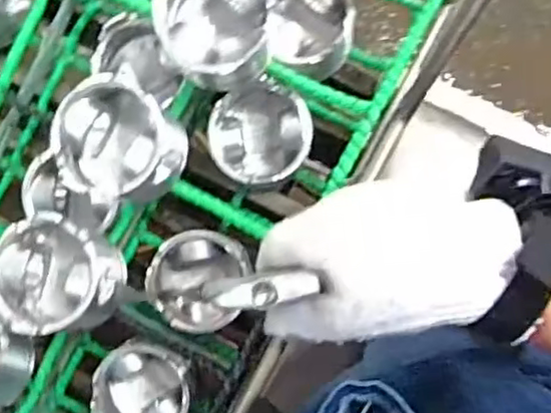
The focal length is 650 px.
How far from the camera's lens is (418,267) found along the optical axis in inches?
12.86

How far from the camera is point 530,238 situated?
318 millimetres

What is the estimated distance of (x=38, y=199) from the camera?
23.47 inches

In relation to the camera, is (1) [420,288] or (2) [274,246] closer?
(1) [420,288]

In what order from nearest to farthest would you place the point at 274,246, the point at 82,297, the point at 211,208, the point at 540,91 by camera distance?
the point at 274,246 < the point at 82,297 < the point at 211,208 < the point at 540,91

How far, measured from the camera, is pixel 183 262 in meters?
0.617

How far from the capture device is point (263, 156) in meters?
0.628

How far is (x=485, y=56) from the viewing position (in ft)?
4.574

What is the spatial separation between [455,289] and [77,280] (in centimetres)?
30.6

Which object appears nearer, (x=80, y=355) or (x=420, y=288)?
(x=420, y=288)

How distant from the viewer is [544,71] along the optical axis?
1.354m

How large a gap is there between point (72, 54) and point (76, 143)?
0.193 meters

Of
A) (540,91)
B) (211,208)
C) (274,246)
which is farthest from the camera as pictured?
(540,91)

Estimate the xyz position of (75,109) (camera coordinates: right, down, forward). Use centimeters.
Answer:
(-16.0, -7.7, 51.7)

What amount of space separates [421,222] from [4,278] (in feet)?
1.110

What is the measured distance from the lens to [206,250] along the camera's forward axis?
1.973 ft

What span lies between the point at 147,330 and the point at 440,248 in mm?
347

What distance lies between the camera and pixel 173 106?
581mm

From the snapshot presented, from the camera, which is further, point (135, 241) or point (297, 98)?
point (135, 241)

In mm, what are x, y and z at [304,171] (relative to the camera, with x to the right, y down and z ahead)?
(28, -34, 658)

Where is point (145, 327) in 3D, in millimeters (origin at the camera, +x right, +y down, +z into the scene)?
(-121, 113, 598)

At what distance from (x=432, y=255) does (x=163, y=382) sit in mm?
396

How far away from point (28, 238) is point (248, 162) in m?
0.216
